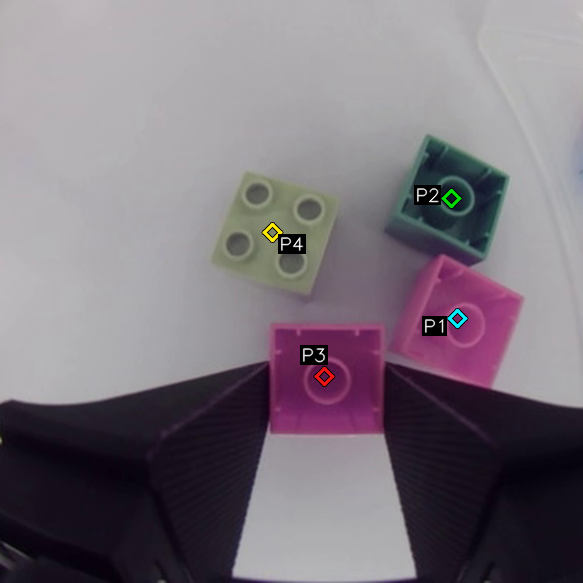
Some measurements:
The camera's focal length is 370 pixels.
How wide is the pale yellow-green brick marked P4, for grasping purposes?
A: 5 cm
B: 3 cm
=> B
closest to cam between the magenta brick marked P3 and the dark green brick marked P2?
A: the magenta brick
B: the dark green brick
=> A
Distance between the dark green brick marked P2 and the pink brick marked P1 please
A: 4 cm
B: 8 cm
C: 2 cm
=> A
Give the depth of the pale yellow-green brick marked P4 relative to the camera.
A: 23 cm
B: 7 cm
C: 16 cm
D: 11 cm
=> D
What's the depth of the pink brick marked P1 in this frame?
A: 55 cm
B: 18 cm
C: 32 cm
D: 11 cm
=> D
